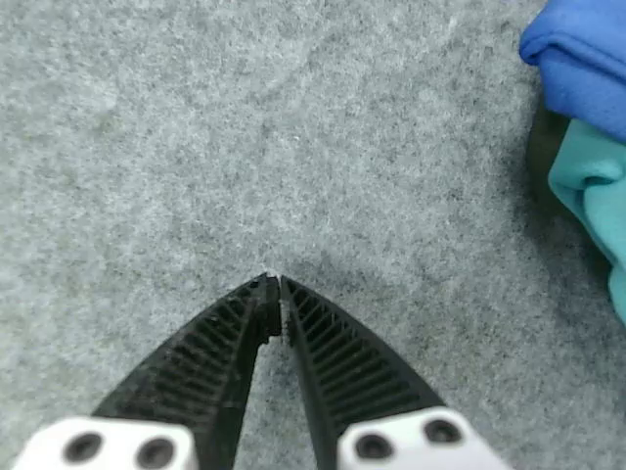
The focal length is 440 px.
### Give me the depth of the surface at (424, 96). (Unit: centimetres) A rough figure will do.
15 cm.

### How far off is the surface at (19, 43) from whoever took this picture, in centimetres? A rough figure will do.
13 cm.

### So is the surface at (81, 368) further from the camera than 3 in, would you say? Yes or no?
Yes.

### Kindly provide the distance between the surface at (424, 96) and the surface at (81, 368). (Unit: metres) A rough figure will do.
0.14 m.

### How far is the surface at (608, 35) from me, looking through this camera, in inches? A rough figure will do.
4 in.

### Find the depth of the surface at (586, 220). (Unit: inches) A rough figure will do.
5 in.

